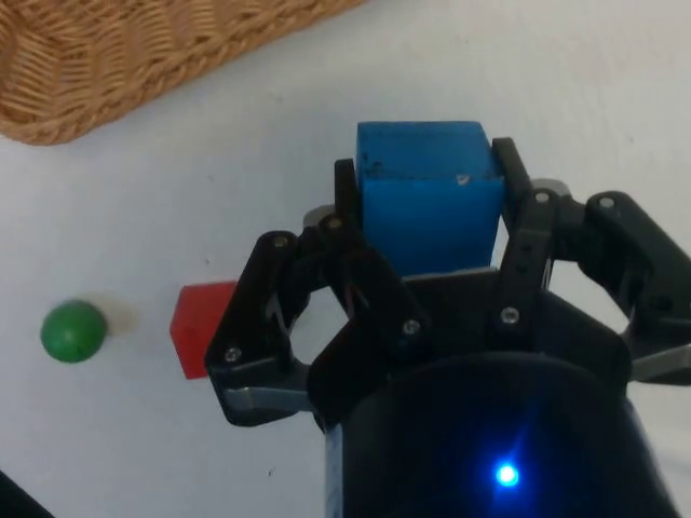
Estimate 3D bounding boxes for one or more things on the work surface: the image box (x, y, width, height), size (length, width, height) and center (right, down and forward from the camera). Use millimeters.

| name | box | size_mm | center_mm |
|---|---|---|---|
| green ball | [41, 300, 66, 63] | [40, 28, 42] | [-196, 48, 484] |

